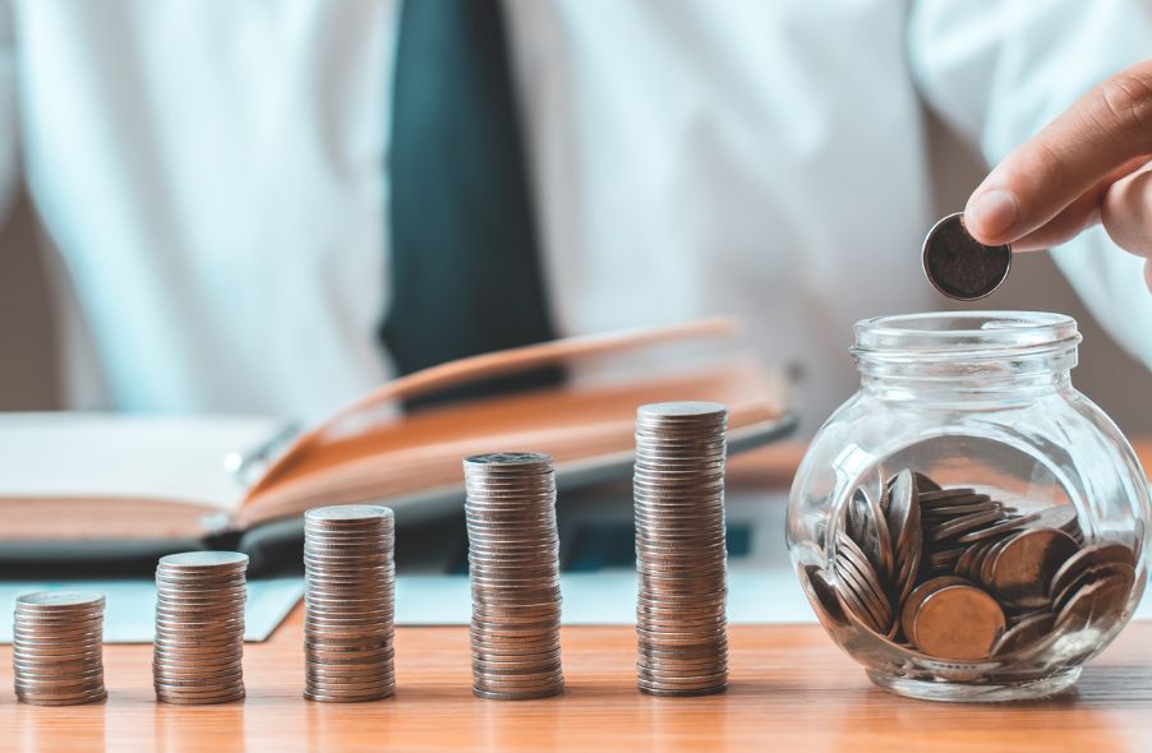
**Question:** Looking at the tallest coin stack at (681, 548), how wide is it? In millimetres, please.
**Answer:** 21 millimetres

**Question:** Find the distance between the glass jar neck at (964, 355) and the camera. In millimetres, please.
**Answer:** 483 millimetres

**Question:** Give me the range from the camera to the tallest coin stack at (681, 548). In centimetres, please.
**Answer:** 49.9 centimetres

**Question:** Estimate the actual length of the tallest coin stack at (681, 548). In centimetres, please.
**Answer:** 6.9 centimetres

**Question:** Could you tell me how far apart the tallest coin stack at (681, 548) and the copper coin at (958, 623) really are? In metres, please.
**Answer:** 0.069 metres

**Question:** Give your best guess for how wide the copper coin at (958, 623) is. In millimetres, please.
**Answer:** 21 millimetres

